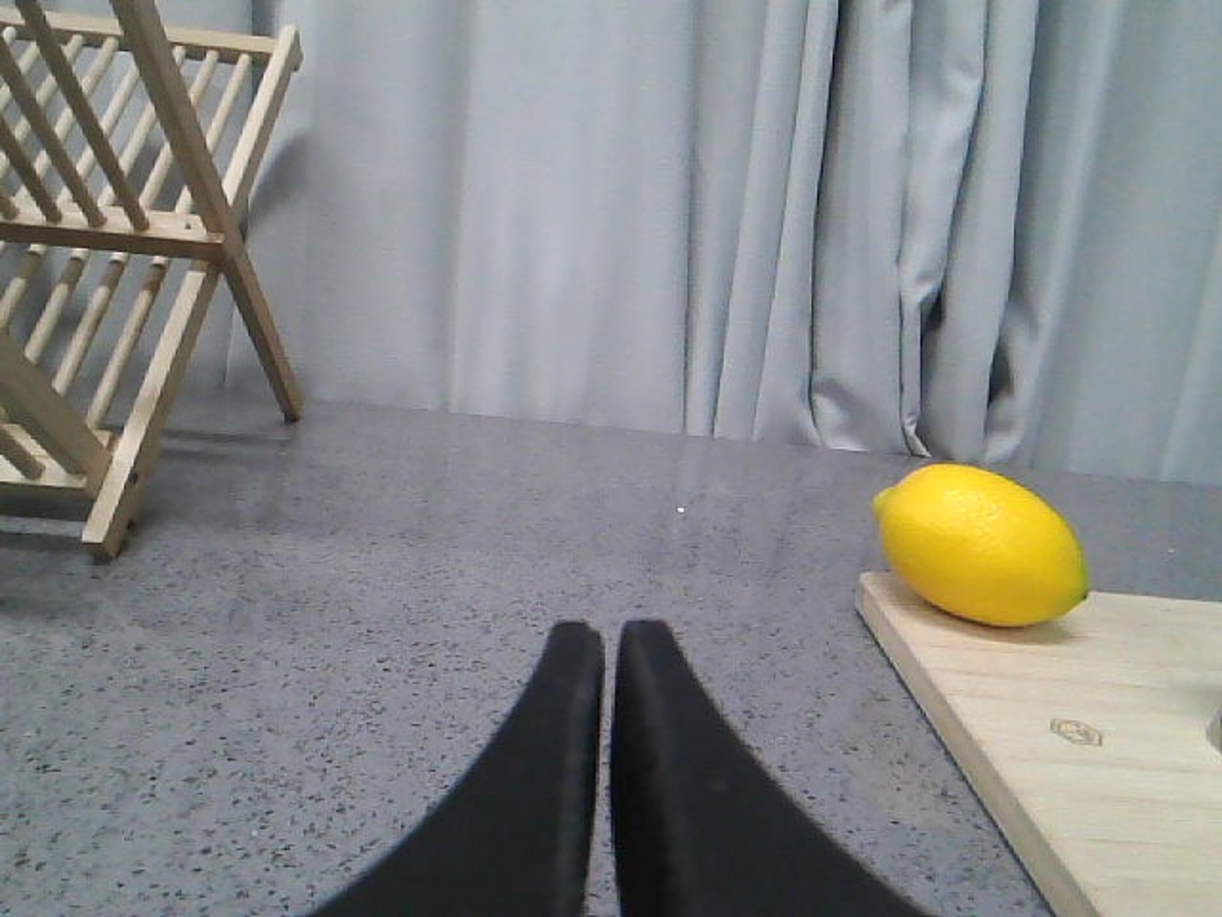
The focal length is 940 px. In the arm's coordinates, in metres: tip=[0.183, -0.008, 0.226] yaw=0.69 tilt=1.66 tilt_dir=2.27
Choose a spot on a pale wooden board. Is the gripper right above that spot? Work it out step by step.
Pale wooden board: at (1114, 822)
Spot straight below the gripper: below the image
Offset right in the image ≈ 0.164 m
Offset up in the image ≈ 0.136 m
Image right, in the arm's axes = (cos(yaw), sin(yaw)) = (cos(0.69), sin(0.69)) = (0.771, 0.637)
Image up, in the arm's axes = (-sin(yaw), cos(yaw)) = (-0.637, 0.771)
Move = offset right * image right + offset up * image up = 0.164 * (0.771, 0.637) + 0.136 * (-0.637, 0.771) = (0.040, 0.209) m
Target = tip + move = (0.183, -0.008) + (0.040, 0.209) = (0.223, 0.201) m
Length of the move = sqrt(0.040^2 + 0.209^2) = 0.213 m
Lined up (within 0.02 m)? 0.213 >= 0.02, so no
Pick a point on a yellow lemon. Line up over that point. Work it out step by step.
Yellow lemon: at (978, 545)
Spot straight below the gripper: below the image
Offset right in the image ≈ 0.164 m
Offset up in the image ≈ 0.255 m
Image right, in the arm's axes = (cos(yaw), sin(yaw)) = (cos(0.69), sin(0.69)) = (0.771, 0.637)
Image up, in the arm's axes = (-sin(yaw), cos(yaw)) = (-0.637, 0.771)
Move = offset right * image right + offset up * image up = 0.164 * (0.771, 0.637) + 0.255 * (-0.637, 0.771) = (-0.036, 0.301) m
Target = tip + move = (0.183, -0.008) + (-0.036, 0.301) = (0.147, 0.293) m
Length of the move = sqrt((-0.036)^2 + 0.301^2) = 0.303 m
Lined up to begin with (within 0.02 m)? 0.303 >= 0.02, so no
